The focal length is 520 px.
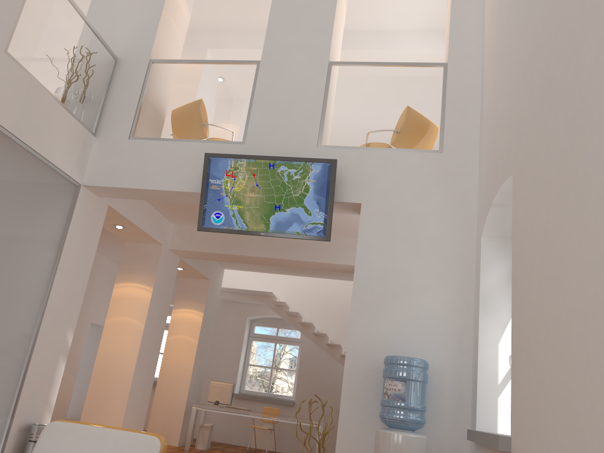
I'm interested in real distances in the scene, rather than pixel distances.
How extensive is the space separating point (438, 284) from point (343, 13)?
387 centimetres

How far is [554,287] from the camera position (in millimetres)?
2312

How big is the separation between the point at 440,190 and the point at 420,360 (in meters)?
1.75

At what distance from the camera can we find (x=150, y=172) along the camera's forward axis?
580cm

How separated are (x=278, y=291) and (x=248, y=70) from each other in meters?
6.55

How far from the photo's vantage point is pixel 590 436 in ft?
5.82

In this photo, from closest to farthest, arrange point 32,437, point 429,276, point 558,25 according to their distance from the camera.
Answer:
1. point 558,25
2. point 429,276
3. point 32,437

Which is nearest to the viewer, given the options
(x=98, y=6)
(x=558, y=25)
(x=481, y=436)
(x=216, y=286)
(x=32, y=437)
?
(x=558, y=25)

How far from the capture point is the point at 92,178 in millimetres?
5900

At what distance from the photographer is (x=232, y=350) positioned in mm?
11475

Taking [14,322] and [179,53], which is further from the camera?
[179,53]

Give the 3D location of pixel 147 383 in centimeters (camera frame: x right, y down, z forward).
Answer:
(-231, 234, 781)

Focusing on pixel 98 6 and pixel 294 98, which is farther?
pixel 98 6

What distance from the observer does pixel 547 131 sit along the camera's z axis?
2.63 meters

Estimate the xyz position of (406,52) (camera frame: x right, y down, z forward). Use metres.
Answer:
(1.70, -2.83, 8.50)

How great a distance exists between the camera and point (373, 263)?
5.05 m

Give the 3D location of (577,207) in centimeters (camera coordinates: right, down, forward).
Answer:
(110, -7, 209)

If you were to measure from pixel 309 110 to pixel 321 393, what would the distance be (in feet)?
22.9

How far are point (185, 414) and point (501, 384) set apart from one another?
261 inches

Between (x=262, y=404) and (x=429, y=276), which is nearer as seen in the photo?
(x=429, y=276)

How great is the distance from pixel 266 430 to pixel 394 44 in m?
7.86

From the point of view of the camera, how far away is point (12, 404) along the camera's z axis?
5103 millimetres

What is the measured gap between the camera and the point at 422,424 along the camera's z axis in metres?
4.21
